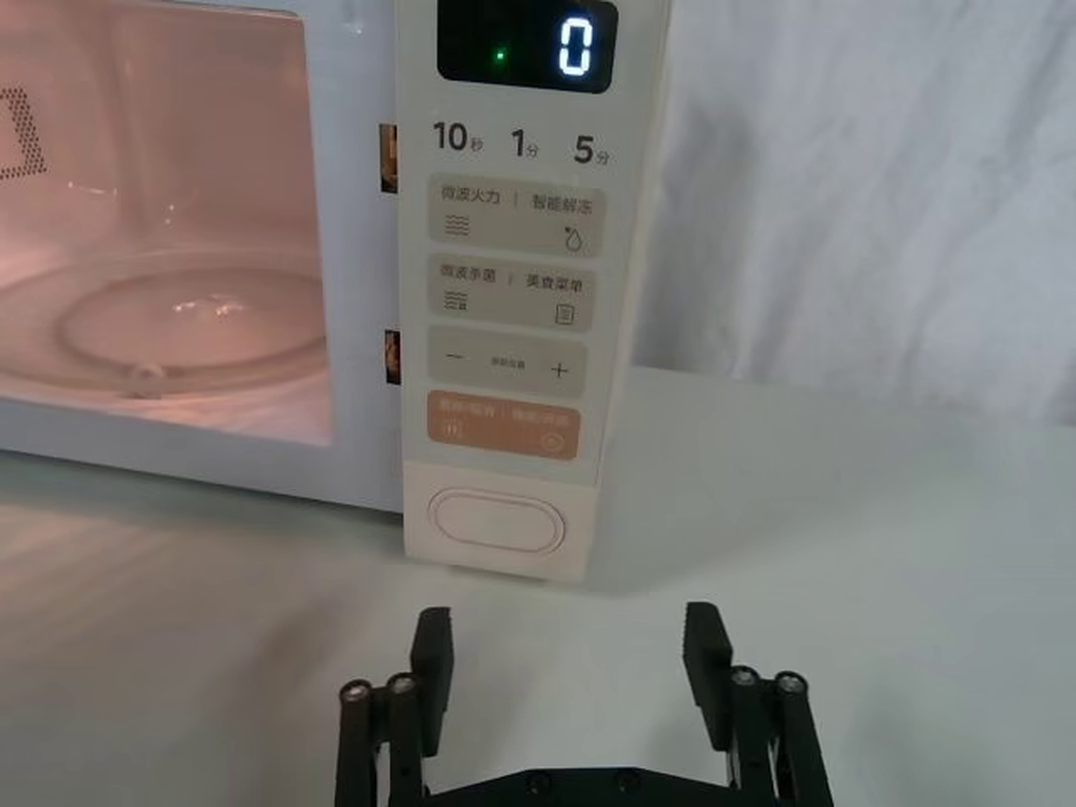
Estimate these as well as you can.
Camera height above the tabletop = 222 millimetres.
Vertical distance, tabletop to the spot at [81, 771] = 0 millimetres.
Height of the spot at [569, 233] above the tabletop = 164 millimetres.
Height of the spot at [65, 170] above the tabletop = 102 millimetres.
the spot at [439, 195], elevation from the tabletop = 171 millimetres.
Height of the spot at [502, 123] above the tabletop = 195 millimetres.
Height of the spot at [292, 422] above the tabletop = 45 millimetres.
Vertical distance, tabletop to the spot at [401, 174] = 176 millimetres.
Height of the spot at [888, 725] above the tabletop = 0 millimetres.
